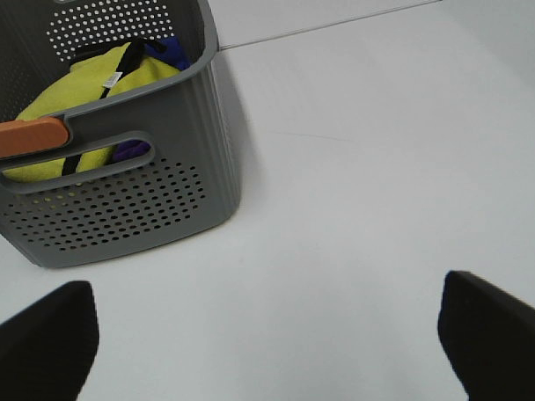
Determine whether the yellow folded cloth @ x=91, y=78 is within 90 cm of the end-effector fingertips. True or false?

True.

